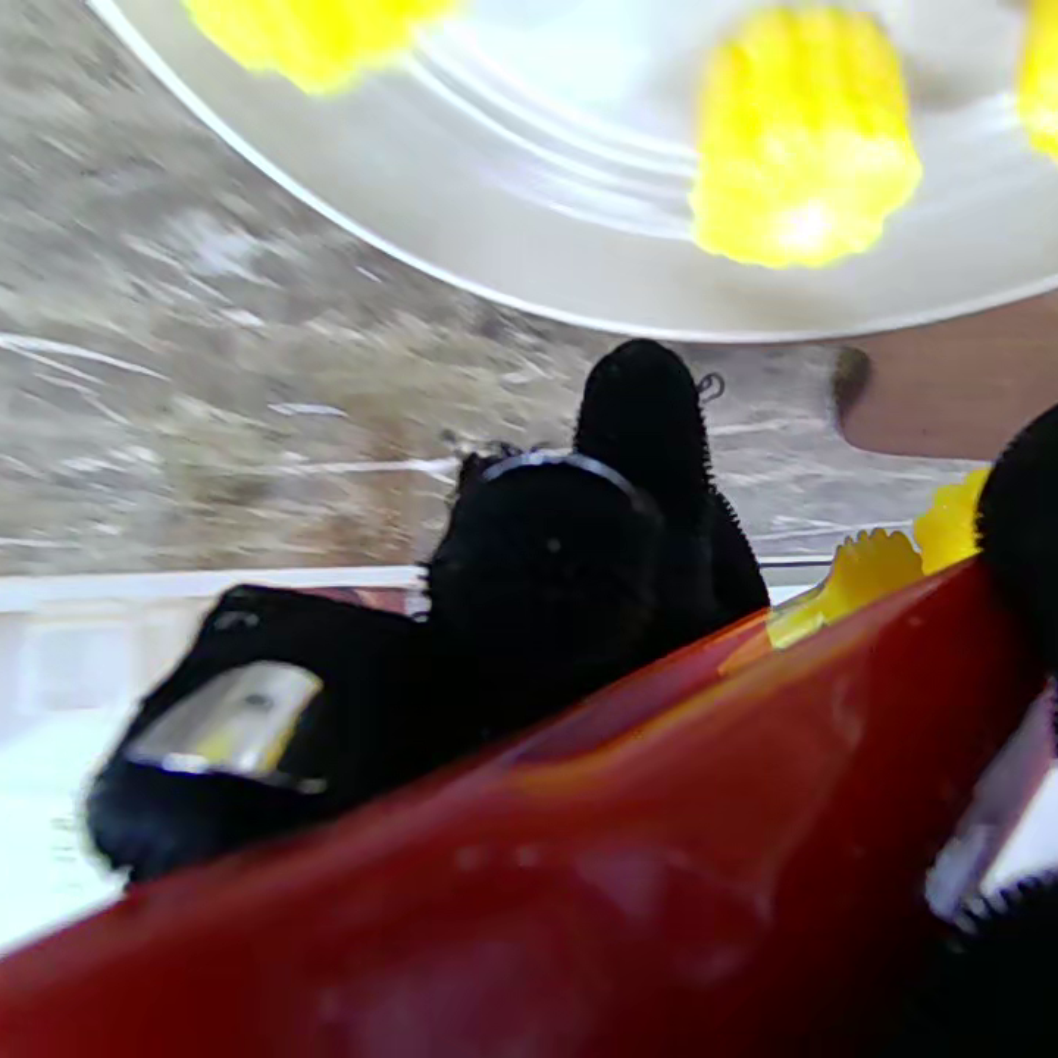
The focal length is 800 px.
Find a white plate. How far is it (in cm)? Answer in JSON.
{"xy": [500, 159], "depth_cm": 18.3}
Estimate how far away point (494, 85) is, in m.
0.172
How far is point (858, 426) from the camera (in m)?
0.351
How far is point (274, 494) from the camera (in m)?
0.397
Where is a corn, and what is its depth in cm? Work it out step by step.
Pixel: (807, 178)
Edges: (700, 137), (910, 137)
Apparent span = 910 - 700 = 210 px
Actual span ≈ 4.1 cm
Depth = focal length · actual span / apparent span = 800 · 4.1 / 210 = 15.6 cm
